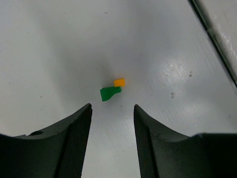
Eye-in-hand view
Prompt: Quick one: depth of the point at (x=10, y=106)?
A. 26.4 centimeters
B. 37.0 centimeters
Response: A. 26.4 centimeters

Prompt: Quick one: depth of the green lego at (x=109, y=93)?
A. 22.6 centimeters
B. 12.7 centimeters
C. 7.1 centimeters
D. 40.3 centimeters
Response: A. 22.6 centimeters

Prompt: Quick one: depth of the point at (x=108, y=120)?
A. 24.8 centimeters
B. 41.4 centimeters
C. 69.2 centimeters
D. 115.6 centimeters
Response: A. 24.8 centimeters

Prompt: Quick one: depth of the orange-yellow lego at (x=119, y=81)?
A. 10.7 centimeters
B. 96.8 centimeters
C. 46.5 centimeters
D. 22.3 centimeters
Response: D. 22.3 centimeters

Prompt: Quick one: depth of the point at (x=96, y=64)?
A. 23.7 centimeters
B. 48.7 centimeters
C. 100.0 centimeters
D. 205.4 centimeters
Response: A. 23.7 centimeters

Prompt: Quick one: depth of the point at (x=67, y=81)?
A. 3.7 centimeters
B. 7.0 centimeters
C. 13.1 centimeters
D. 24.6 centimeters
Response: D. 24.6 centimeters

